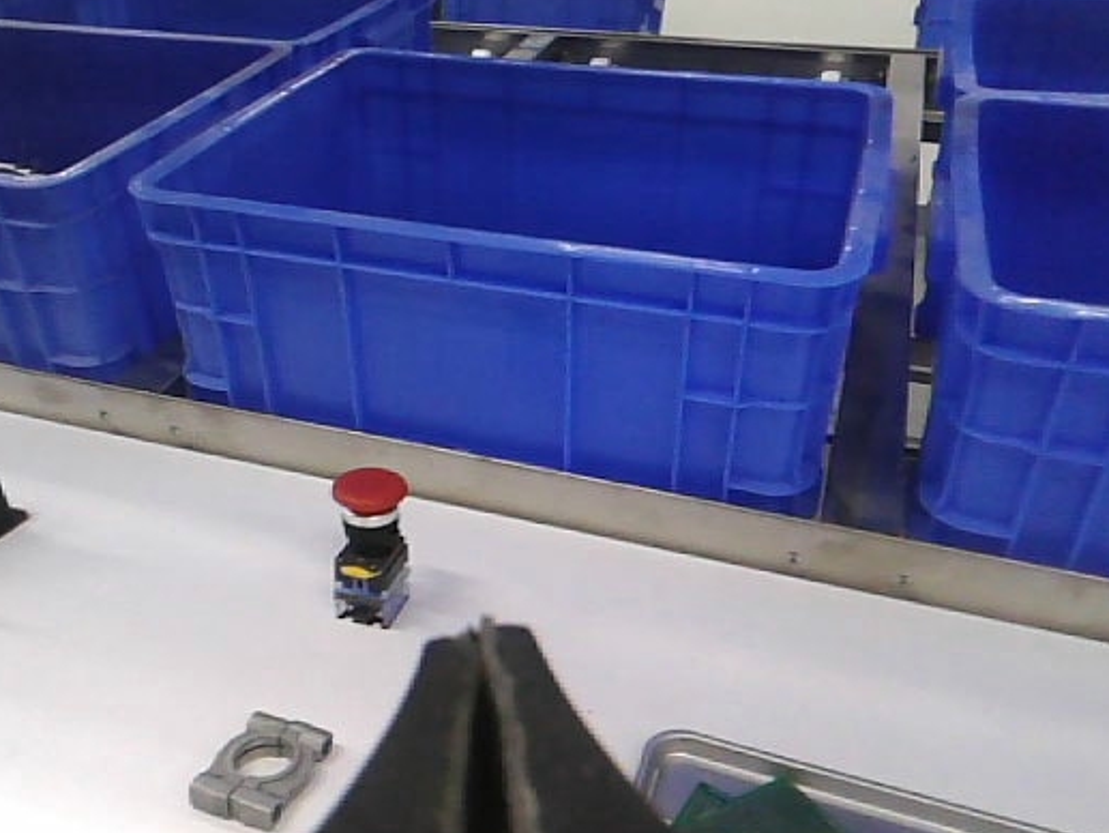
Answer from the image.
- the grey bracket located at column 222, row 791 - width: 5 centimeters
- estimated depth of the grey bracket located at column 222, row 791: 43 centimeters
